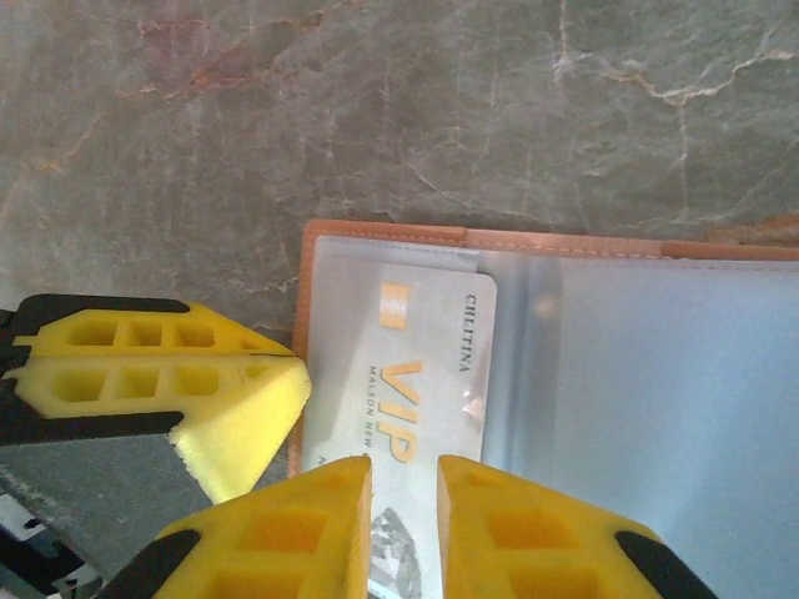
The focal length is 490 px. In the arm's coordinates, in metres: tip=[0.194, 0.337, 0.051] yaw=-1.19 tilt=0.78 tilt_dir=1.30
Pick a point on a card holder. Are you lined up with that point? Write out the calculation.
Card holder: at (375, 233)
Spot straight below the gripper: (482, 441)
Gap right in the image: about -0.036 m
Gap up in the image: about 0.052 m
Image right, in the arm's axes = (cos(yaw), sin(yaw)) = (cos(-1.19), sin(-1.19)) = (0.372, -0.928)
Image up, in the arm's axes = (-sin(yaw), cos(yaw)) = (0.928, 0.372)
Move = gap right * image right + gap up * image up = -0.036 * (0.372, -0.928) + 0.052 * (0.928, 0.372) = (0.035, 0.053) m
Target = tip + move = (0.194, 0.337) + (0.035, 0.053) = (0.229, 0.390) m
Length of the move = sqrt(0.035^2 + 0.053^2) = 0.064 m
Lined up (within 0.02 m)? 0.064 >= 0.02, so no
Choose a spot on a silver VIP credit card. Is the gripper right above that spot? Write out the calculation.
Silver VIP credit card: at (425, 362)
Spot straight below the gripper: (482, 441)
Gap right in the image: about -0.017 m
Gap up in the image: about 0.017 m
Image right, in the arm's axes = (cos(yaw), sin(yaw)) = (cos(-1.19), sin(-1.19)) = (0.372, -0.928)
Image up, in the arm's axes = (-sin(yaw), cos(yaw)) = (0.928, 0.372)
Move = gap right * image right + gap up * image up = -0.017 * (0.372, -0.928) + 0.017 * (0.928, 0.372) = (0.009, 0.022) m
Target = tip + move = (0.194, 0.337) + (0.009, 0.022) = (0.203, 0.359) m
Length of the move = sqrt(0.009^2 + 0.022^2) = 0.024 m
Lined up (within 0.02 m)? 0.024 >= 0.02, so no
